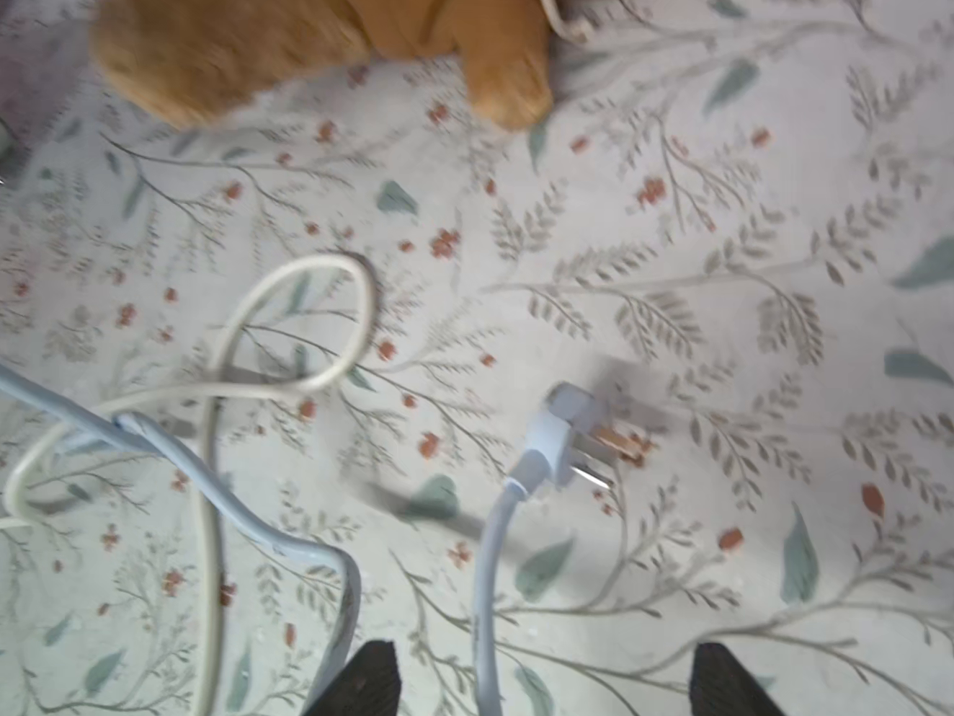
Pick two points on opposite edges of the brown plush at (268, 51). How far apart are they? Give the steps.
Real span ~ 20.1 cm
Opposite edges: (92, 51), (545, 51)
Span in pixels = 545 - 92 = 453 px
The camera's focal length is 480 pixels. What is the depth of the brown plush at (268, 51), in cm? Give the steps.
Distance = focal length * real span / span in pixels = 480 * 20.1 / 453 = 21.3 cm
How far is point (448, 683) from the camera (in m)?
0.203
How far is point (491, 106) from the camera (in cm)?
24.3
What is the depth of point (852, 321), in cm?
19.0
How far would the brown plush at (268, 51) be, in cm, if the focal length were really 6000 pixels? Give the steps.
Distance = focal length * real span / span in pixels = 6000 * 20.1 / 453 = 266.2 cm
